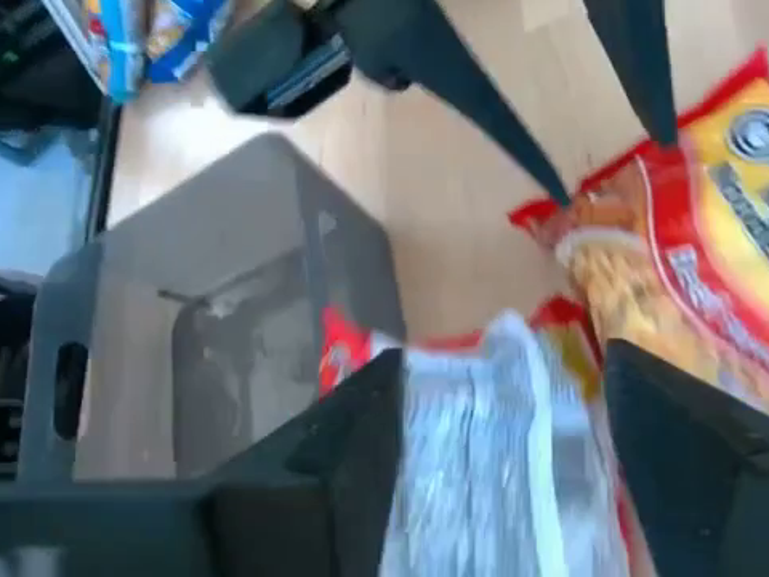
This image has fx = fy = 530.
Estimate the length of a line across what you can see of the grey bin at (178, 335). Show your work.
Real size ≈ 21.3 cm
Edges: (22, 438), (369, 216)
Size in pixels = sqrt((369 - 22)^2 + (438 - 216)^2) = 412 px
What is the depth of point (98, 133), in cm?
47.2
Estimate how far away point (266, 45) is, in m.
0.14
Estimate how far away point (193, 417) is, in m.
0.32
